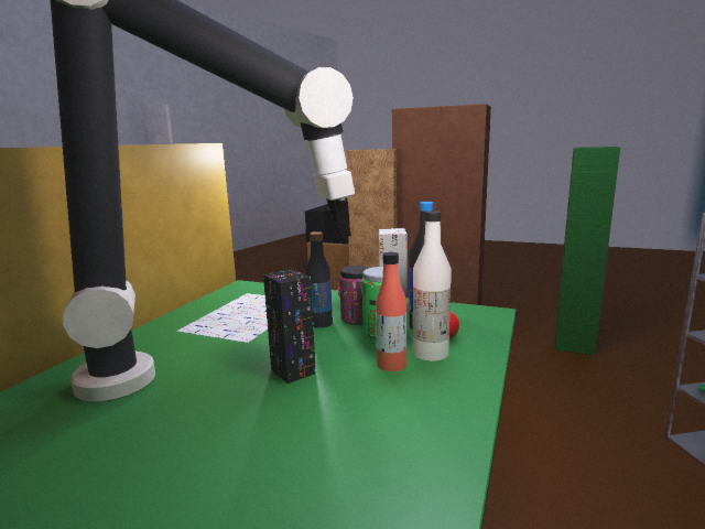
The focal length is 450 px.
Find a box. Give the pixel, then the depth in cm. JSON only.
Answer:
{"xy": [290, 324], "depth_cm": 83.1}

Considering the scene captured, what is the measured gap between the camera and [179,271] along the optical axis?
4.227 feet

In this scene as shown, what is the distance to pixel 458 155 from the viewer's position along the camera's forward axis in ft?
7.320

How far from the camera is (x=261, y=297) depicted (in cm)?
134.5

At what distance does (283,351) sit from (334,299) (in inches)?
18.76

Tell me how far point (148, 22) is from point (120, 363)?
0.593 m

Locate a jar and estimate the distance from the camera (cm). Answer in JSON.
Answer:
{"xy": [351, 294], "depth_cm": 109.6}

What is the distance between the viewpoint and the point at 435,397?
0.796 meters

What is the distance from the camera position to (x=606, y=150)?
221.3 centimetres

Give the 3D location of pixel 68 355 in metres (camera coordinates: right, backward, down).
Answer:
(-0.626, -0.997, 0.201)

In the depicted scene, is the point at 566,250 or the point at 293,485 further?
the point at 566,250

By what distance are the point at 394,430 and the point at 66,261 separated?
0.782 metres

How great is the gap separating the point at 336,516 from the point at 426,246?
1.679 feet

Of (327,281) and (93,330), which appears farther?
(327,281)

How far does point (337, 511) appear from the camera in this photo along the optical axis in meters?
0.556

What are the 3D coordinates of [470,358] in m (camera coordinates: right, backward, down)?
(0.244, -0.931, 0.194)

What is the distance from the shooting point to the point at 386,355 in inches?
34.76

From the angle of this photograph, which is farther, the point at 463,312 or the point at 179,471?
the point at 463,312

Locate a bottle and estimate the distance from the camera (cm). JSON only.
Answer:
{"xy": [320, 282], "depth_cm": 107.7}

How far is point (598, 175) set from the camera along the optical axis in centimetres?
225.3
